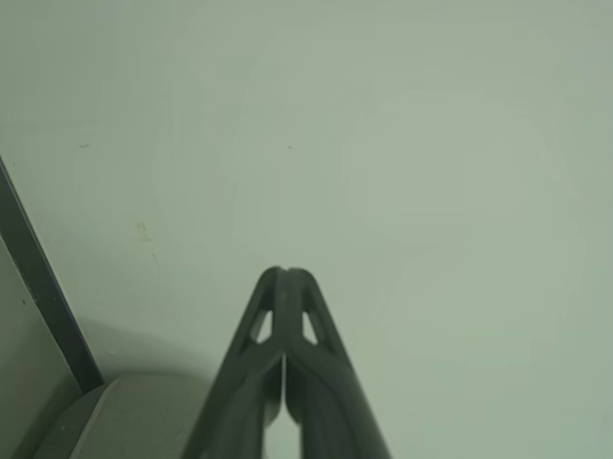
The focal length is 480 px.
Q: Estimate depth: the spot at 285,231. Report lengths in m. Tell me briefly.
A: Measured from the camera, the spot at 285,231 is 0.634 metres away.
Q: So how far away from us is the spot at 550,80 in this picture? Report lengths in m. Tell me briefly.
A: Measured from the camera, the spot at 550,80 is 0.514 metres away.
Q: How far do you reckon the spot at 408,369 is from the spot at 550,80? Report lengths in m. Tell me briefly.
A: Going straight from the spot at 408,369 to the spot at 550,80 covers 0.423 metres.
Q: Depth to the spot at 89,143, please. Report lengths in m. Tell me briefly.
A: In camera coordinates, the spot at 89,143 has a depth of 0.577 metres.
